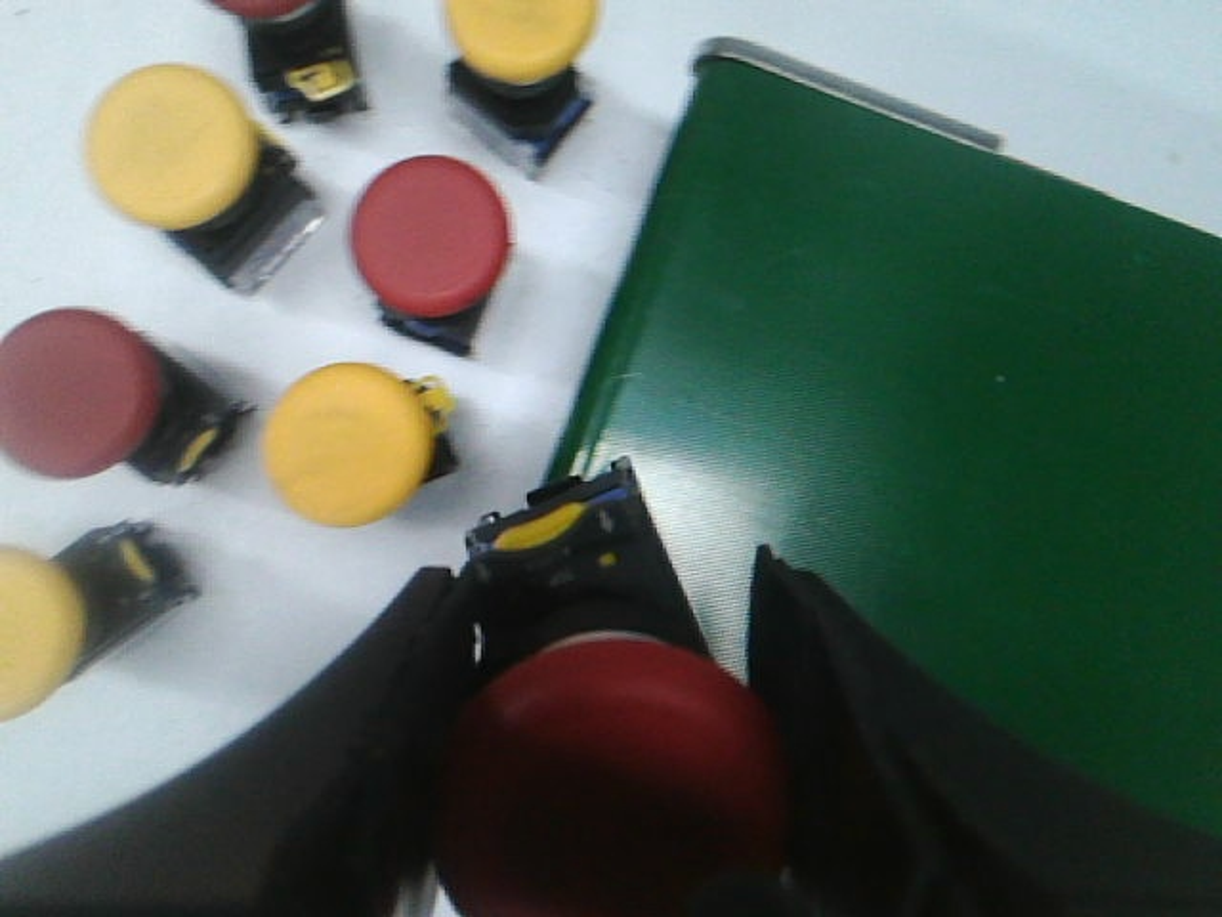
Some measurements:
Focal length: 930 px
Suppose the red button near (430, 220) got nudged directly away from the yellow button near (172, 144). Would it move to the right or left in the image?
right
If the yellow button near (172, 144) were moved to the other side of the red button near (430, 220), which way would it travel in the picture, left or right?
right
